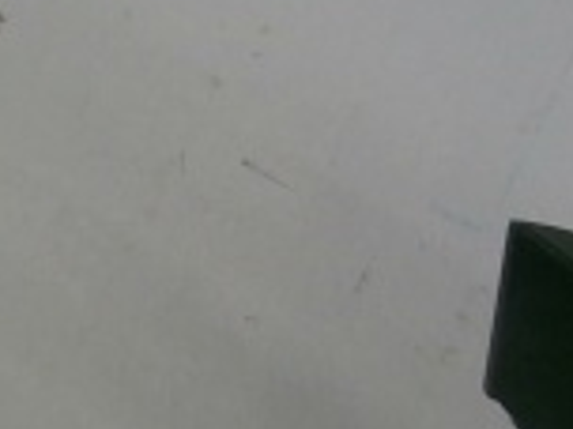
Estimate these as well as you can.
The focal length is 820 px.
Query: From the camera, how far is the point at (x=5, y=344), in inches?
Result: Roughly 8.3 inches from the viewpoint.
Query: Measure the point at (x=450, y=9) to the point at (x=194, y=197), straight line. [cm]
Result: My estimate is 9.2 centimetres.
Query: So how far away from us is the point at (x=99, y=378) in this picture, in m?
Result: Depth: 0.209 metres.
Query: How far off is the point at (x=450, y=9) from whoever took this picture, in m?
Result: It's roughly 0.248 metres from the lens.
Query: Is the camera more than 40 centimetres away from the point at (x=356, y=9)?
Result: Nope
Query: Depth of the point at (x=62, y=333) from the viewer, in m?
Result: Close to 0.212 metres.
